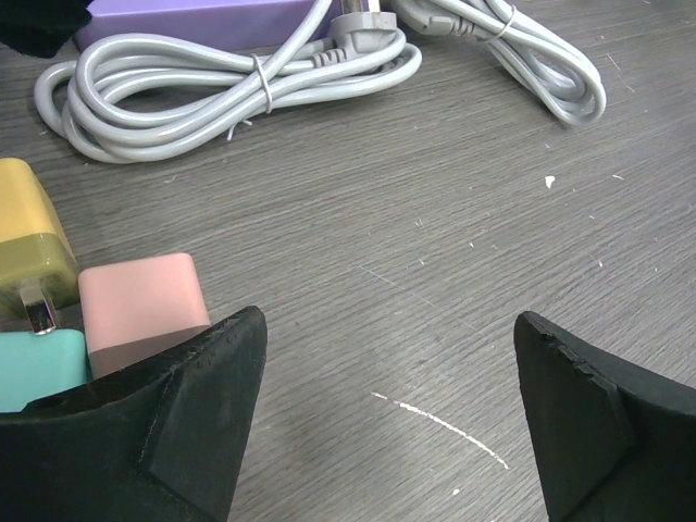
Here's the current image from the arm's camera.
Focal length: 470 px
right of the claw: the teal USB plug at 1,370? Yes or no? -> no
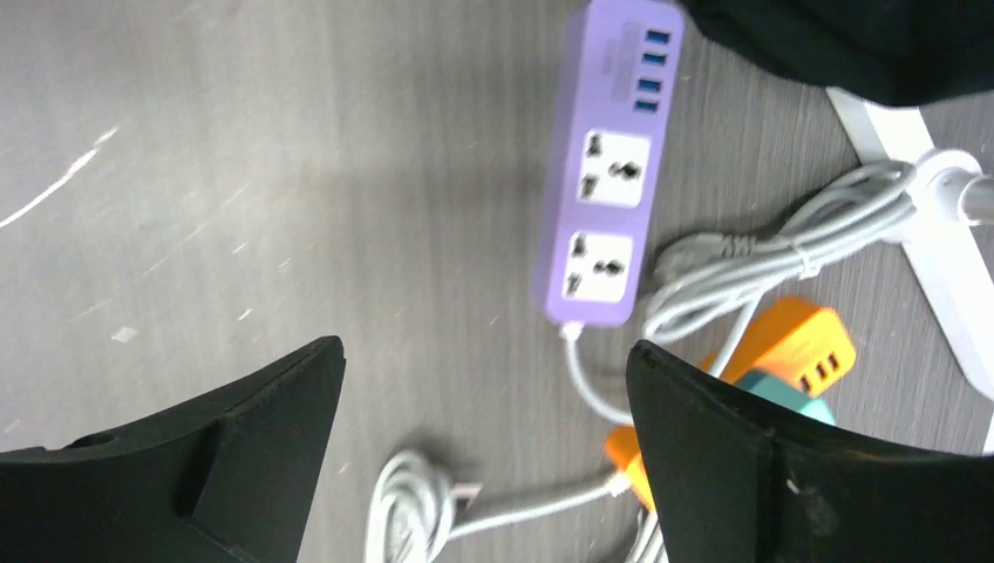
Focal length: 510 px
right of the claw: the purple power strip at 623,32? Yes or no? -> yes
